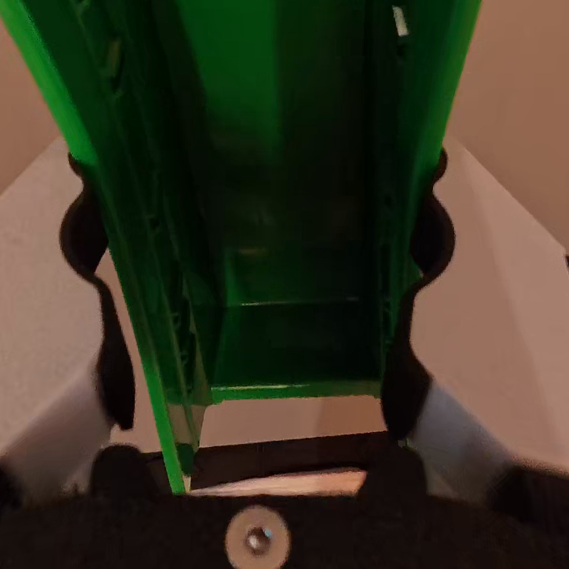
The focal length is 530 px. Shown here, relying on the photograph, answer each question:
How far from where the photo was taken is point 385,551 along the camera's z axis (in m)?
0.056

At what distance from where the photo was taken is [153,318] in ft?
0.507

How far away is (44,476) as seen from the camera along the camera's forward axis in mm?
70

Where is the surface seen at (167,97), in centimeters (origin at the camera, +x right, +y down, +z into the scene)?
(-4.1, -6.5, 17.2)

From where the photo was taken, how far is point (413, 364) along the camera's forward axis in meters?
0.076

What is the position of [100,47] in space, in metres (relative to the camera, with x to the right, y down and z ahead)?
(-0.043, -0.056, 0.113)

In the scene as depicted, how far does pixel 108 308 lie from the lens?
8.0 cm

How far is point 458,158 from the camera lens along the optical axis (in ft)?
0.372

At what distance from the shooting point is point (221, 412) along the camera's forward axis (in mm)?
452

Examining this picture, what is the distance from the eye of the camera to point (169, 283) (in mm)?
167

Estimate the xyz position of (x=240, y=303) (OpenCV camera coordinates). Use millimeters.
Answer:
(-22, 6, 256)

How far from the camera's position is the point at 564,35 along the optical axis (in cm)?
27.4
